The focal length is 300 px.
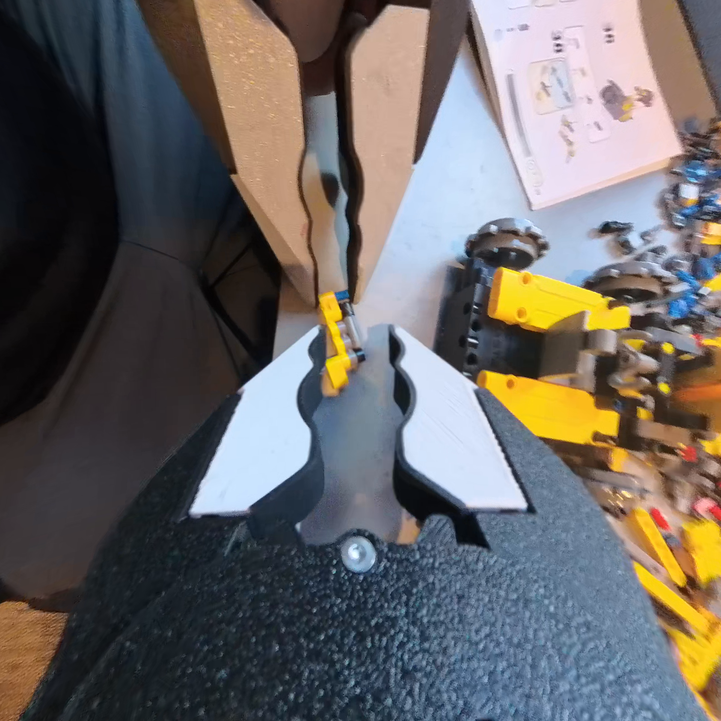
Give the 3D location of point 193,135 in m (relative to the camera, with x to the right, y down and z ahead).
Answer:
(-0.140, -0.188, 0.252)

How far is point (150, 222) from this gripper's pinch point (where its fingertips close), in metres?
0.21

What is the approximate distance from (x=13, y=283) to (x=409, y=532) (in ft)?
0.77

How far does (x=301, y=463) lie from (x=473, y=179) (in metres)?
0.19

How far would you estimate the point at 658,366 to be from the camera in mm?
119

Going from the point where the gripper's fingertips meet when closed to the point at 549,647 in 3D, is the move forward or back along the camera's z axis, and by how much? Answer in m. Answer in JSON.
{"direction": "back", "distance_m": 0.111}

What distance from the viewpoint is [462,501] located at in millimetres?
64

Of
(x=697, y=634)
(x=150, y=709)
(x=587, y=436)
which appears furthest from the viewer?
(x=697, y=634)

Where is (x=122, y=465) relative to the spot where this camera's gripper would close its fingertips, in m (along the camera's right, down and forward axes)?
(-0.166, 0.087, 0.058)

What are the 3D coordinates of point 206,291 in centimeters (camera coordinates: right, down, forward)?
(-14.1, -6.3, 27.6)

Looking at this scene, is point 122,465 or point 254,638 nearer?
point 254,638

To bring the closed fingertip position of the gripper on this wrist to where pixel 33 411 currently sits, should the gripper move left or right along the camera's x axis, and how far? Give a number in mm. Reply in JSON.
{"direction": "left", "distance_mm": 214}

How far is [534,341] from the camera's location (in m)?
0.14

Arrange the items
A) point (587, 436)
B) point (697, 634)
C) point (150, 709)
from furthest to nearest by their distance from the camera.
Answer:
point (697, 634) → point (587, 436) → point (150, 709)

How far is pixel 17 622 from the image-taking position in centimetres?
66.0

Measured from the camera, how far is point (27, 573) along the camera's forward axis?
0.20m

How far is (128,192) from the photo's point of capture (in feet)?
0.75

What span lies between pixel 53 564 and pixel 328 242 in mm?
277

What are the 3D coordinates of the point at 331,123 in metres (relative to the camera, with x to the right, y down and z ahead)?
(-0.016, -0.128, 0.163)

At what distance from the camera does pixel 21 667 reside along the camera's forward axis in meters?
0.65

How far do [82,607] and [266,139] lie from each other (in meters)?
0.12

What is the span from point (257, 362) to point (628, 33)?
0.36 meters

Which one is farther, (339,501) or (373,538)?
(339,501)

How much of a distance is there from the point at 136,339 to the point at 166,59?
19.2cm

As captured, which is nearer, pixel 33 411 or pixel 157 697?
pixel 157 697

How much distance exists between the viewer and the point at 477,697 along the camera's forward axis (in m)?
0.04

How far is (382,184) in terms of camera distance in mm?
116
